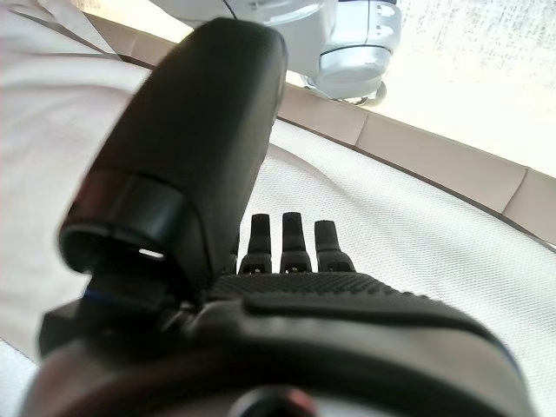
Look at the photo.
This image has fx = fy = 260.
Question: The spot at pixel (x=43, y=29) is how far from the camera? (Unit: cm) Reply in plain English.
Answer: The spot at pixel (x=43, y=29) appears at a camera distance of 49.1 cm.

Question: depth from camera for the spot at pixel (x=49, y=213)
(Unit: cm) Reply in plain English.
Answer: Seen from the camera, the spot at pixel (x=49, y=213) lies at a depth of 42.8 cm.

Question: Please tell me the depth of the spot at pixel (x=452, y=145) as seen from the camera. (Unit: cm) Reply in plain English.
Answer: The spot at pixel (x=452, y=145) lies at roughly 43.8 cm from the camera.

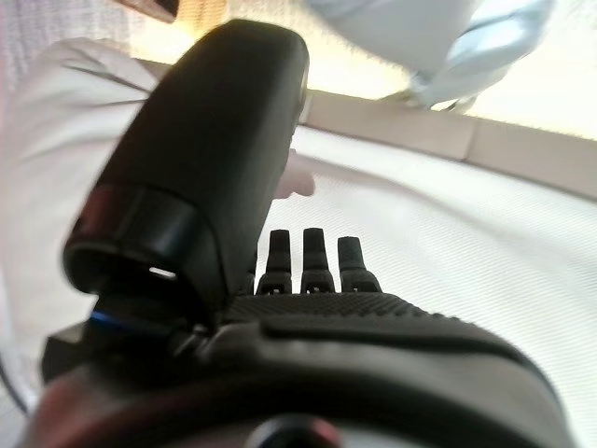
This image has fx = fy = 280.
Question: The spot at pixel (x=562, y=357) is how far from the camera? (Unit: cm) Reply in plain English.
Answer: The spot at pixel (x=562, y=357) appears at a camera distance of 23.4 cm.

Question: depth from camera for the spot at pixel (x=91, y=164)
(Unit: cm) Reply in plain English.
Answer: Seen from the camera, the spot at pixel (x=91, y=164) lies at a depth of 42.2 cm.

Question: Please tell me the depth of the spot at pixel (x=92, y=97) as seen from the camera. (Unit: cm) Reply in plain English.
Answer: The spot at pixel (x=92, y=97) lies at roughly 48.1 cm from the camera.

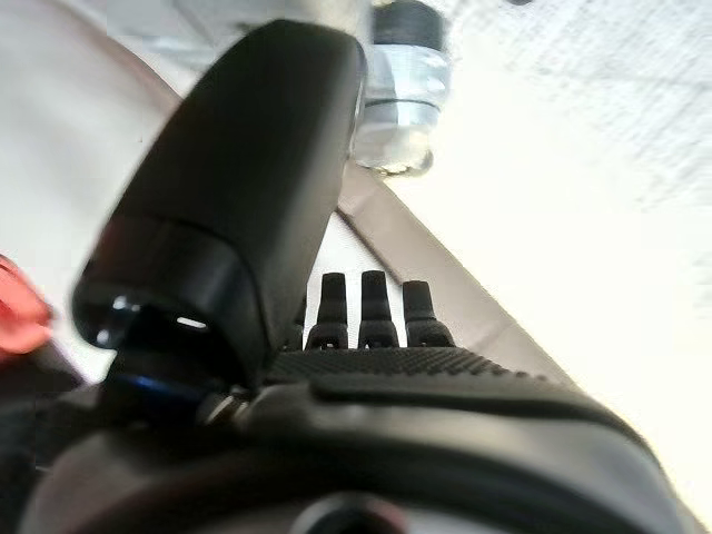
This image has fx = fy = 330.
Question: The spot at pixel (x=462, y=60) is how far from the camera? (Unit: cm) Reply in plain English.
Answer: The spot at pixel (x=462, y=60) appears at a camera distance of 54.1 cm.

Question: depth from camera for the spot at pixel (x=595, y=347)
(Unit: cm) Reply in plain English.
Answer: Seen from the camera, the spot at pixel (x=595, y=347) lies at a depth of 69.0 cm.

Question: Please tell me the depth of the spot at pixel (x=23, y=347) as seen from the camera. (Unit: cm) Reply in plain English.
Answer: The spot at pixel (x=23, y=347) lies at roughly 30.7 cm from the camera.

